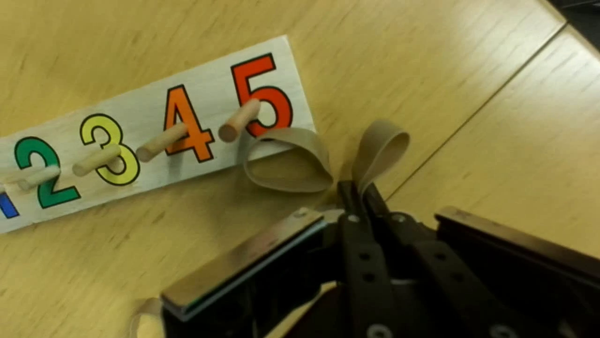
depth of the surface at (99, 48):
7.1 in
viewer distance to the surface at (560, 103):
6.6 in
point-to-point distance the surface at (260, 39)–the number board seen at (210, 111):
1.7 in
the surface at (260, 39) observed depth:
6.8 in
